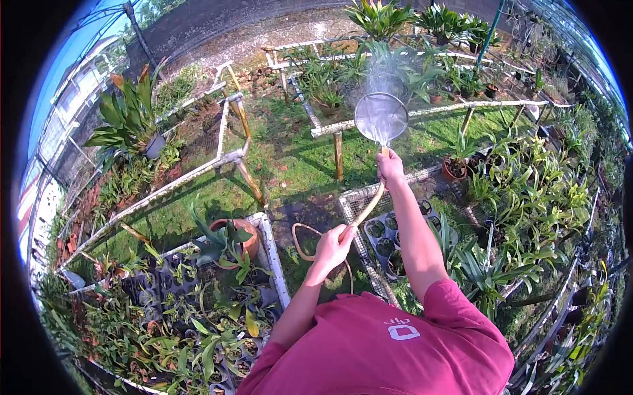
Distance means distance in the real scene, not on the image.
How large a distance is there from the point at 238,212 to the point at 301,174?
2.203 ft

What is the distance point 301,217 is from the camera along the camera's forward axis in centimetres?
167.0

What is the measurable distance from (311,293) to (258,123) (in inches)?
90.42

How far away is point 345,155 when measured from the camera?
1965 mm

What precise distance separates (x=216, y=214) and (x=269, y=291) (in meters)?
1.289

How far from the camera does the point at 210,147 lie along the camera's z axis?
2146 mm

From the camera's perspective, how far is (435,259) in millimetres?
384

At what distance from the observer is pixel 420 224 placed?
435mm

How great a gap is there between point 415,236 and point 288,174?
1.582 meters

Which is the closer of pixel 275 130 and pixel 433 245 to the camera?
pixel 433 245

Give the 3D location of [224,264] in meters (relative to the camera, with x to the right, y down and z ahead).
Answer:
(-0.448, 0.269, 0.763)

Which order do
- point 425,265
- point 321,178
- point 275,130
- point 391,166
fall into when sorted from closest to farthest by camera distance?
point 425,265
point 391,166
point 321,178
point 275,130

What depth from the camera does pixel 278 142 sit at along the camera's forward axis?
81.17 inches

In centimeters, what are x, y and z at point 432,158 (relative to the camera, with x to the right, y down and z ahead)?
(108.0, -45.6, 186.6)

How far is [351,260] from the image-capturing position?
4.856 feet

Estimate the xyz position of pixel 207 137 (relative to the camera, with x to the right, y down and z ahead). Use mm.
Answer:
(-1552, -836, 2172)

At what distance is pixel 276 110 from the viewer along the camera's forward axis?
2.262 meters

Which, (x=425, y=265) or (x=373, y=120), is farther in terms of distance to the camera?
(x=373, y=120)

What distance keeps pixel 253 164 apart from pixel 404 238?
1.804 metres

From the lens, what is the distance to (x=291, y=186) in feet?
5.891

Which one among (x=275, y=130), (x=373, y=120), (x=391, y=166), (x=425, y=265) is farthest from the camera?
(x=275, y=130)

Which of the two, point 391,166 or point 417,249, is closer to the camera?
point 417,249

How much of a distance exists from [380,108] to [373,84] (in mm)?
862
